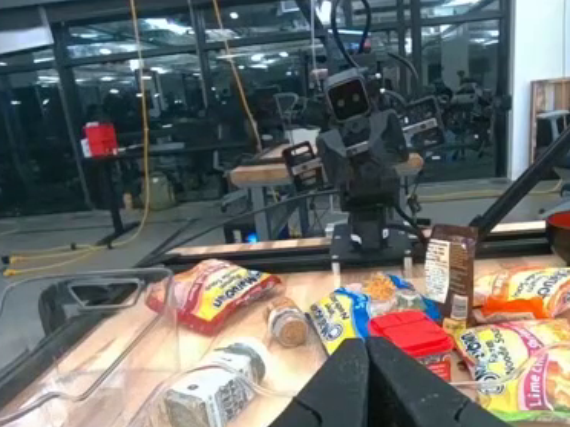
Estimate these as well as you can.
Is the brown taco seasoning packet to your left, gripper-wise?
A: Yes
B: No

B

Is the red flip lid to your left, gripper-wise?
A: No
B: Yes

A

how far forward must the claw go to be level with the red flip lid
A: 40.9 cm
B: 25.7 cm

B

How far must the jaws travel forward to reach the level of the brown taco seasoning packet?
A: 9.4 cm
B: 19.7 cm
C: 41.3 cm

C

